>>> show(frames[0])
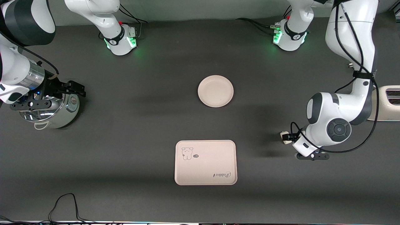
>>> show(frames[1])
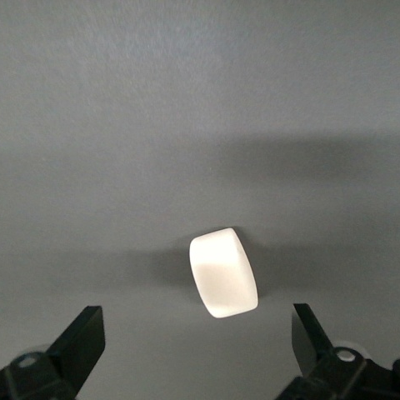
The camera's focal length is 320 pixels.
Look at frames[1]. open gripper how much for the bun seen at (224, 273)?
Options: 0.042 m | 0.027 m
0.042 m

